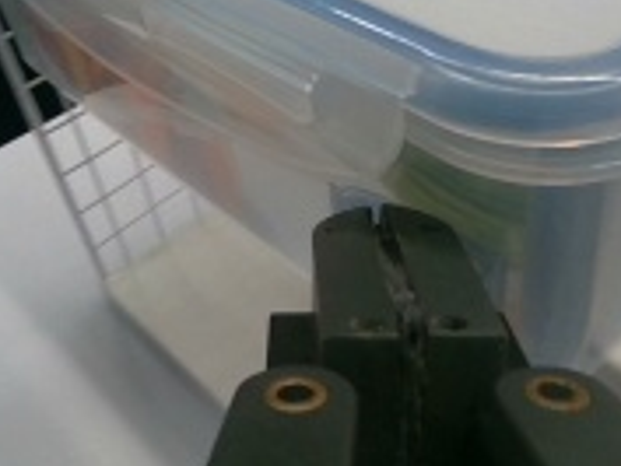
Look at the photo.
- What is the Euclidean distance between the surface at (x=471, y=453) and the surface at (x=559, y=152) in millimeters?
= 37
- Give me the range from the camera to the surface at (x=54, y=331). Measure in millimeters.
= 423
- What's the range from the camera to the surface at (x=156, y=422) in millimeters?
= 372
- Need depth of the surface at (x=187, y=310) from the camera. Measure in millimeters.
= 402
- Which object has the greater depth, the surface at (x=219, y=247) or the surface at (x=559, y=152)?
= surface at (x=219, y=247)
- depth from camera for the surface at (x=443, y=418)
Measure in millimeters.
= 78
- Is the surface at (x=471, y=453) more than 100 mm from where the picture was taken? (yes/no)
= No
